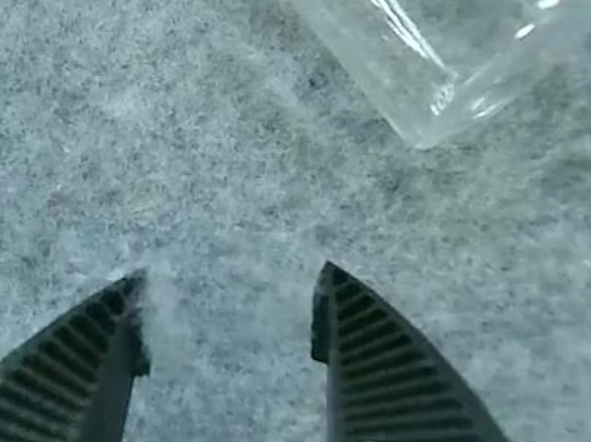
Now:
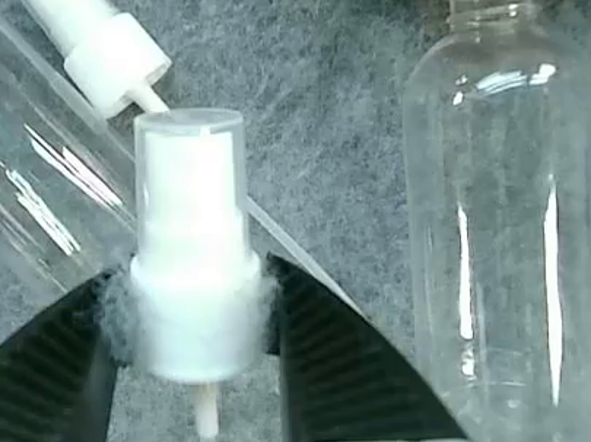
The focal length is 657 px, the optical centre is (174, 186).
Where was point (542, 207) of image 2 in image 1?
out of view
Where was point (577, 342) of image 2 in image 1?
out of view
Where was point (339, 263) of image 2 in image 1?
out of view
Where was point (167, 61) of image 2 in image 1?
out of view
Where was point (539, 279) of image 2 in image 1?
out of view
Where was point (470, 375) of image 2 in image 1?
out of view
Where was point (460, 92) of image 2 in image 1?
out of view
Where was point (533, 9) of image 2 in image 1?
out of view
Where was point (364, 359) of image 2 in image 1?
on the gripper
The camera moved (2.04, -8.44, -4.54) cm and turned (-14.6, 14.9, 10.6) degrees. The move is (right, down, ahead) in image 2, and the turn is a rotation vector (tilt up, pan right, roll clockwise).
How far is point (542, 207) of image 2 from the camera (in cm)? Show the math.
In image 1: out of view, so can't triangulate
Depth by eye ≈ 17.4 cm
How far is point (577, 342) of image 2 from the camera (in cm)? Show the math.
In image 1: out of view, so can't triangulate
Depth by eye ≈ 17.8 cm
